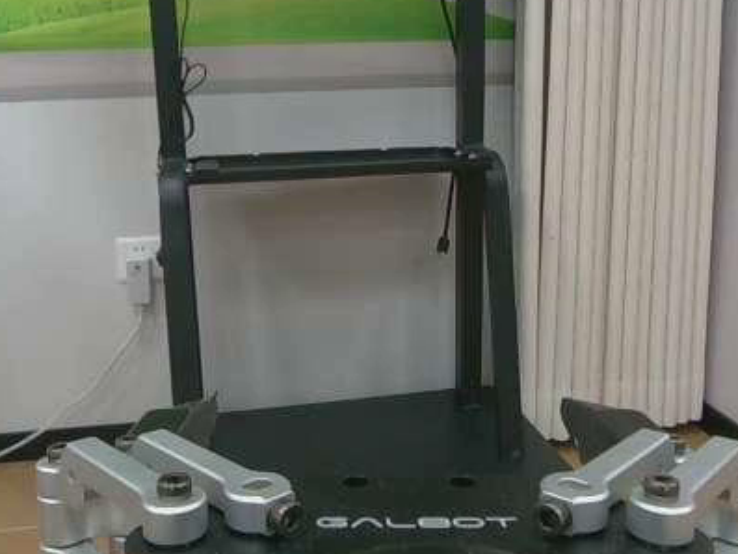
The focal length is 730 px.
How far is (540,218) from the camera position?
1338 millimetres

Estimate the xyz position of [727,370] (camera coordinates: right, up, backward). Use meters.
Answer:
(0.692, -0.180, -1.423)

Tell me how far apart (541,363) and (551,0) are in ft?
2.16

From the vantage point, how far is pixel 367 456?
1.26 m

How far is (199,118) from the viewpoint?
1328 mm

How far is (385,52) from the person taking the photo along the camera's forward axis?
1.35 metres

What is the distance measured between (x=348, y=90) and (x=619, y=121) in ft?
1.63

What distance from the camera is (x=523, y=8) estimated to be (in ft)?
4.11

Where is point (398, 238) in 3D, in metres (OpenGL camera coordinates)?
(0.058, 0.077, -1.448)

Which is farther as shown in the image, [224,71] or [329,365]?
[329,365]

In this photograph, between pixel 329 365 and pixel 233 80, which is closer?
pixel 233 80

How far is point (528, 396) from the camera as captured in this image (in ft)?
4.60

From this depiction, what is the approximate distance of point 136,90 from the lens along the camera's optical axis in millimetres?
1293

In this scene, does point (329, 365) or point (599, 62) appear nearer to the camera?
point (599, 62)

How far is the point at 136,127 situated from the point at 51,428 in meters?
0.61

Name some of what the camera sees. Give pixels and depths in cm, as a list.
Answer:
- black TV stand (328, 166): 109.7 cm

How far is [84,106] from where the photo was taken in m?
1.28

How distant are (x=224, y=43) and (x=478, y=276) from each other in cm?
63.2
